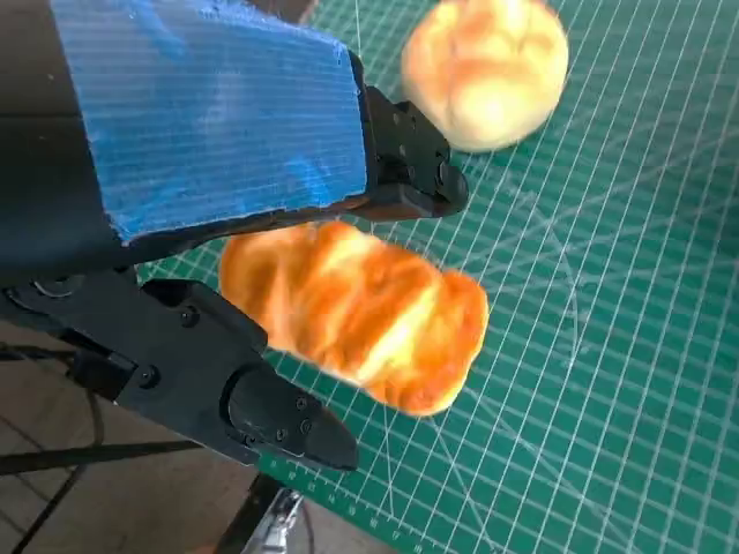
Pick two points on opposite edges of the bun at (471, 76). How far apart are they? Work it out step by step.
Actual span ≈ 7.6 cm
Edge pixels: (402, 76), (566, 76)
Span in pixels = 566 − 402 = 164 px
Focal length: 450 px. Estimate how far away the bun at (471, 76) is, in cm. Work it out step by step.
Distance from the camera = focal length × actual span / span in pixels = 450 × 7.6 / 164 = 20.9 cm
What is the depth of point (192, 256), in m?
0.239
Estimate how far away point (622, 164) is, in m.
0.216
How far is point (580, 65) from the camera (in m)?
0.240
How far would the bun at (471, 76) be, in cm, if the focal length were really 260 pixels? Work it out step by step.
Distance from the camera = focal length × actual span / span in pixels = 260 × 7.6 / 164 = 12.0 cm
